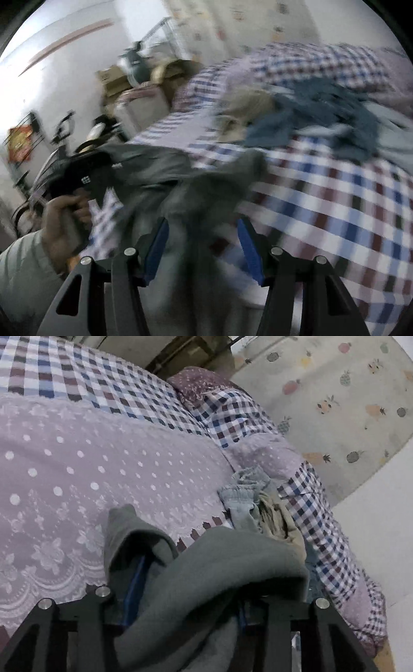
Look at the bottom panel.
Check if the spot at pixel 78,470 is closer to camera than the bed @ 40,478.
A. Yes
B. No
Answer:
B.
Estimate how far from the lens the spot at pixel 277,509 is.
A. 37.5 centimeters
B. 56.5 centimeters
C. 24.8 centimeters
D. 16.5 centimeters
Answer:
B.
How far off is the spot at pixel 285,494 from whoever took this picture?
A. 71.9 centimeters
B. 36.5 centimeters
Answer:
A.
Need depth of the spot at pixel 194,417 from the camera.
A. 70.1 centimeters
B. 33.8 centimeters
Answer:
A.
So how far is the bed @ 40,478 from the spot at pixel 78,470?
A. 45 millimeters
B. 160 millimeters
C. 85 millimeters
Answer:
A.
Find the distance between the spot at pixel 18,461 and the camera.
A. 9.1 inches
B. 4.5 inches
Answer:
B.
